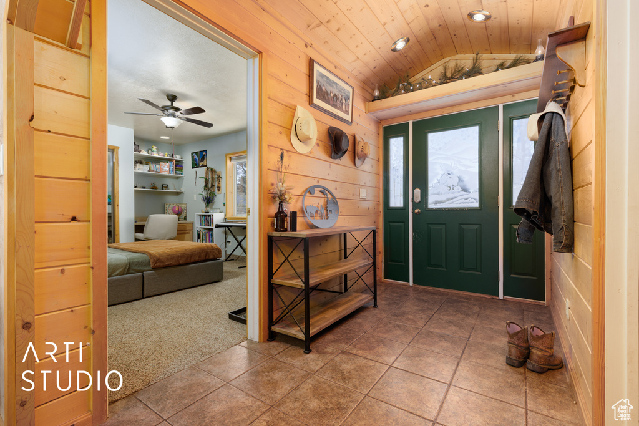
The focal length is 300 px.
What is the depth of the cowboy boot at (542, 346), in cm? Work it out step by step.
Opposite edges: (540, 328), (540, 373)
Physical span ≈ 26.3 cm
Span in pixels = 373 − 328 = 45 px
Depth = focal length × physical span / span in pixels = 300 × 26.3 / 45 = 175.3 cm
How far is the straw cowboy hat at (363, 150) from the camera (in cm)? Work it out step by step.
Opposite edges: (358, 134), (358, 167)
Physical span ≈ 37.6 cm
Span in pixels = 167 − 134 = 33 px
Depth = focal length × physical span / span in pixels = 300 × 37.6 / 33 = 341.8 cm
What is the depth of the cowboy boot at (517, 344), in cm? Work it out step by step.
Opposite edges: (516, 323), (516, 367)
Physical span ≈ 26.8 cm
Span in pixels = 367 − 323 = 44 px
Depth = focal length × physical span / span in pixels = 300 × 26.8 / 44 = 182.7 cm
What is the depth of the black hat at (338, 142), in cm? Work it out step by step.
Opposite edges: (334, 126), (337, 159)
Physical span ≈ 32.0 cm
Span in pixels = √((337 − 334)² + (159 − 126)²) = 33 px
Depth = focal length × physical span / span in pixels = 300 × 32.0 / 33 = 290.9 cm
